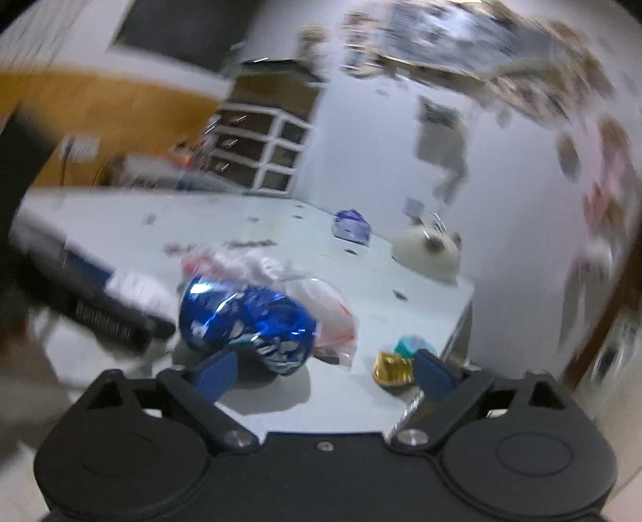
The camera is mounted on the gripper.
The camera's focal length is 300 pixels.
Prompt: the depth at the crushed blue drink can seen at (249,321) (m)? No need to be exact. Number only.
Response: 0.20

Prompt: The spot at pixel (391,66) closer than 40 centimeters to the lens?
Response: no

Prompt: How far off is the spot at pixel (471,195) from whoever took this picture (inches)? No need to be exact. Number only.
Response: 31

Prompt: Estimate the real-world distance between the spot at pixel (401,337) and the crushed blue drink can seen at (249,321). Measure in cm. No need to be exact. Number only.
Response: 23

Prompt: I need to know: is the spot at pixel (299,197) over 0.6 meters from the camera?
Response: yes

